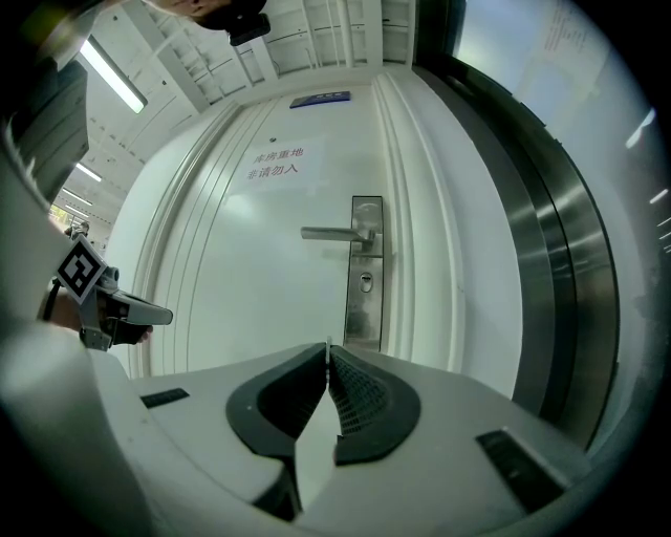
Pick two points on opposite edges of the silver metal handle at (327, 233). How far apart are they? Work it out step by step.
Physical span ~ 13.0 cm
Edge pixels: (301, 232), (373, 237)
Span in pixels = sqrt((373 - 301)**2 + (237 - 232)**2) = 72 px
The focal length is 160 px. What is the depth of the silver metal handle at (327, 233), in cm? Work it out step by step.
Distance = focal length * physical span / span in pixels = 160 * 13.0 / 72 = 28.9 cm
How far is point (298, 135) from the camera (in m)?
0.483
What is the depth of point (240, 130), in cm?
59.0
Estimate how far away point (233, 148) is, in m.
0.540
